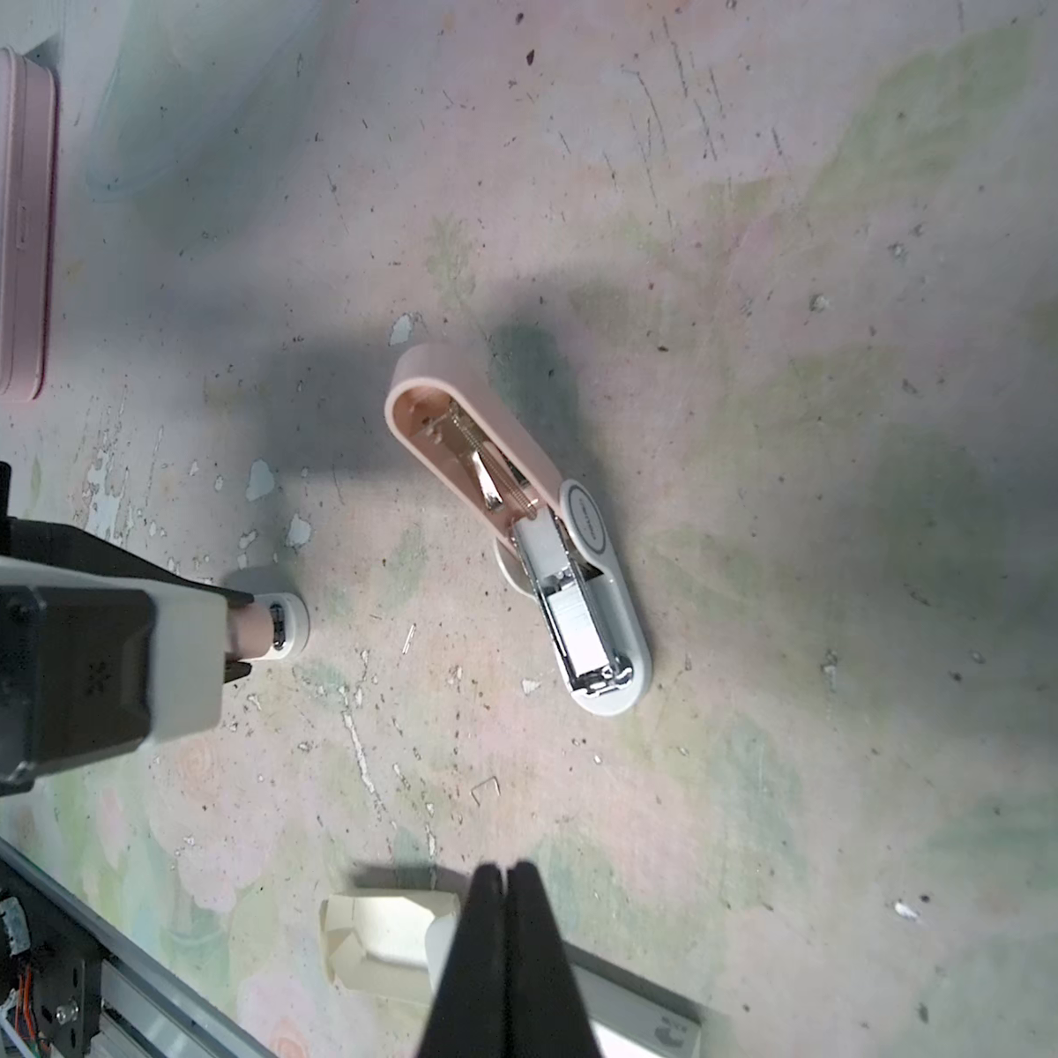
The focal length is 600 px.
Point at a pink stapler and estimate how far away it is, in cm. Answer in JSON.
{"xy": [445, 413], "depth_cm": 15.4}
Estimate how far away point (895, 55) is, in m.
0.15
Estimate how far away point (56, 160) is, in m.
0.39
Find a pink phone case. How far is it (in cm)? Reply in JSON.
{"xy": [4, 93], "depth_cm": 36.8}
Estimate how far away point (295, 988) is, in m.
0.27
